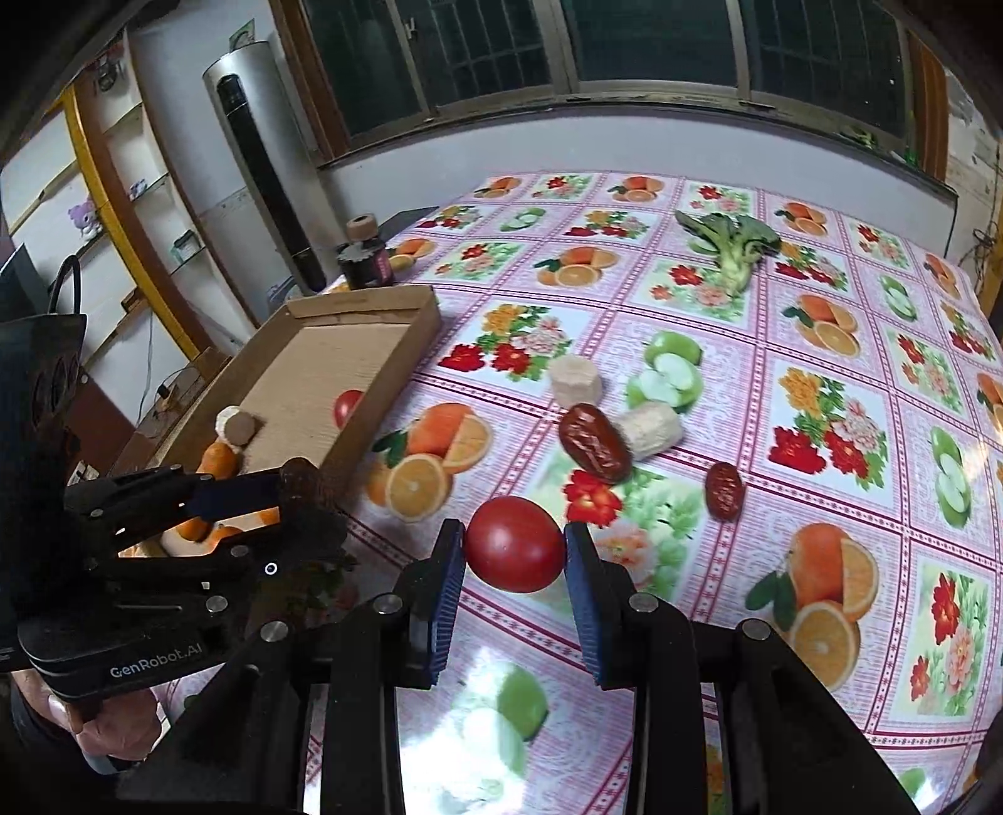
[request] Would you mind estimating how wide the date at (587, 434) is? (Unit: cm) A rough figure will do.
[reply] 3 centimetres
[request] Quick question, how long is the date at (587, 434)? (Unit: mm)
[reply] 48 millimetres
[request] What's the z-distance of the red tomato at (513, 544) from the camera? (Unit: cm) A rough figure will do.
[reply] 11 centimetres
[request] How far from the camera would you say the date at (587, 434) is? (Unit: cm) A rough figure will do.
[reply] 20 centimetres
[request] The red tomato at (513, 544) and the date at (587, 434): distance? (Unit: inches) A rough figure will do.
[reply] 4 inches
